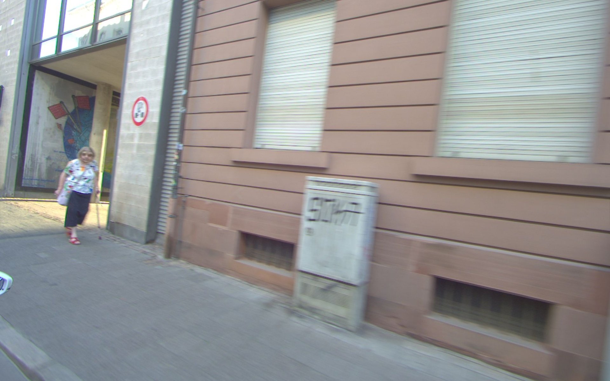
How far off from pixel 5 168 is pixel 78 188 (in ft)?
22.9

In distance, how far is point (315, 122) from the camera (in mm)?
4337

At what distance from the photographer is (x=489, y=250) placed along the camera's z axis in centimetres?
299

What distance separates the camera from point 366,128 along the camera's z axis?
3.72 meters

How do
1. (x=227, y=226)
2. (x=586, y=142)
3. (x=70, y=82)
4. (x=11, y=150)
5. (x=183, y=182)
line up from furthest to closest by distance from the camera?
(x=70, y=82) > (x=11, y=150) > (x=183, y=182) > (x=227, y=226) > (x=586, y=142)

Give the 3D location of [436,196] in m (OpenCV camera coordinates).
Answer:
(1.36, -0.03, 3.28)

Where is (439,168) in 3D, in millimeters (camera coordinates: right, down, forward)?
(1367, -304, 3227)

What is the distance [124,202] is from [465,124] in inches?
245

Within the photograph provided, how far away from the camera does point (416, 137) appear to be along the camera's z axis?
3.42 metres

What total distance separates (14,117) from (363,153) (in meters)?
11.7

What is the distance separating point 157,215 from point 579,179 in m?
6.21

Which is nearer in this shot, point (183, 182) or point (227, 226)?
point (227, 226)

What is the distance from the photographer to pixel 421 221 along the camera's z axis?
10.9 ft

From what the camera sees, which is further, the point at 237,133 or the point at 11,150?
the point at 11,150

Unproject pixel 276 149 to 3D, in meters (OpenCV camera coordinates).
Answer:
(-0.44, -0.71, 4.67)

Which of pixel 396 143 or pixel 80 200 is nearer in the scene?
pixel 396 143

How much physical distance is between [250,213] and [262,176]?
55 cm

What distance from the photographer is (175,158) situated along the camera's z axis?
5.87 m

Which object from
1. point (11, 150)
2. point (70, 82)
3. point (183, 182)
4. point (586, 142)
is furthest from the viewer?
point (70, 82)

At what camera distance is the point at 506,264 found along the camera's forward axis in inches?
114

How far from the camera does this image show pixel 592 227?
8.70ft

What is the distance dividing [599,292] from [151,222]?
6331 mm

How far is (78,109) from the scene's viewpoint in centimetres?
1130
